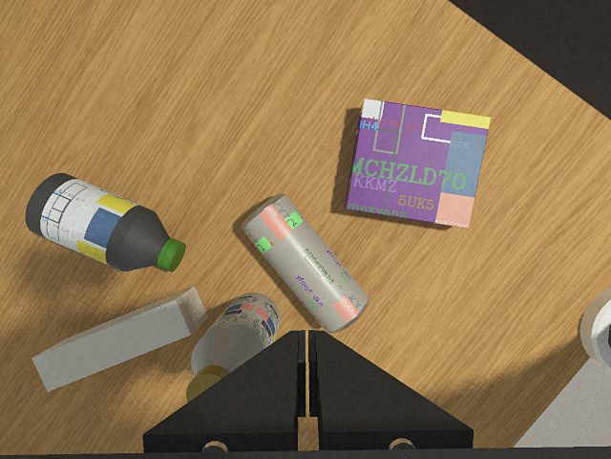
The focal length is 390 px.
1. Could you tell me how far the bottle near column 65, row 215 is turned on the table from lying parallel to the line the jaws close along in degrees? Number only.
24
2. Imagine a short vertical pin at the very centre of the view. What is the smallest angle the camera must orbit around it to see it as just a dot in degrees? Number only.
6
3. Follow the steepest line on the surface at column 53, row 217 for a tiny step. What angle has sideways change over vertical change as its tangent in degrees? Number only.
88
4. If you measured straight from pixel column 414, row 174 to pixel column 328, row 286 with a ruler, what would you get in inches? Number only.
5
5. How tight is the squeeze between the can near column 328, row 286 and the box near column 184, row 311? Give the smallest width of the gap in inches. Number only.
3
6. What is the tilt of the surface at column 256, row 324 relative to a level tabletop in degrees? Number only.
90
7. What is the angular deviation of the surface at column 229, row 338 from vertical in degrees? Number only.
26
